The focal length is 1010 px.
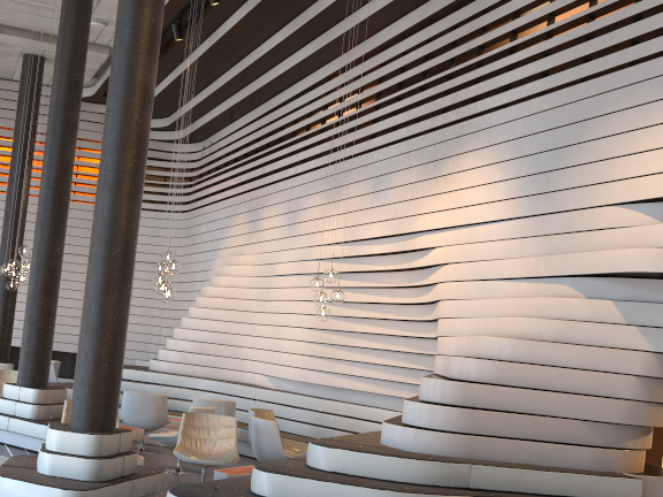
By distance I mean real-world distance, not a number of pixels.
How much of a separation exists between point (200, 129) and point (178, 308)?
11.4ft

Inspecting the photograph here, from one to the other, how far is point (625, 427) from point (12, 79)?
51.9ft

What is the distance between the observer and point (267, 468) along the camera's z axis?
6652 millimetres

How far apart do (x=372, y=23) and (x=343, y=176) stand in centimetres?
188

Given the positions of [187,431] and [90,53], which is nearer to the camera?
[187,431]

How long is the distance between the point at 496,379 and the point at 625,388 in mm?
908

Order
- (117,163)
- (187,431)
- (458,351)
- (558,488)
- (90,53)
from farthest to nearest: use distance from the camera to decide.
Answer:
(90,53) → (187,431) → (458,351) → (117,163) → (558,488)

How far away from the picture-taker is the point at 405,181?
11120mm

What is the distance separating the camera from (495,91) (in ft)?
32.1

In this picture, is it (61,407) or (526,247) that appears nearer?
(526,247)

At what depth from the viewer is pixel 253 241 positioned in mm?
15805

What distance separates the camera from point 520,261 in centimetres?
874

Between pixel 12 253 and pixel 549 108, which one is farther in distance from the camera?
pixel 12 253

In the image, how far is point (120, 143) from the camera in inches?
317

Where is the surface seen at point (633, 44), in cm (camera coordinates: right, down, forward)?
(229, -154, 796)

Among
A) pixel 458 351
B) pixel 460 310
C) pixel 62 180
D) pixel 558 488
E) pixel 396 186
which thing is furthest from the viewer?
pixel 62 180

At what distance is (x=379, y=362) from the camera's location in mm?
12190

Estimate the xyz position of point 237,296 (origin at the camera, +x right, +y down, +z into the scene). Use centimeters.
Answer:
(-144, 74, 1551)

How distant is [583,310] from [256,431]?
4134 mm

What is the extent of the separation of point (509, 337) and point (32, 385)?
6320 millimetres

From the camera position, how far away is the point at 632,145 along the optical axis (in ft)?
25.2

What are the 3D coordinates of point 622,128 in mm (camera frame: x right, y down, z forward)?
(2177, -896, 7826)

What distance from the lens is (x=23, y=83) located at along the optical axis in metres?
17.3
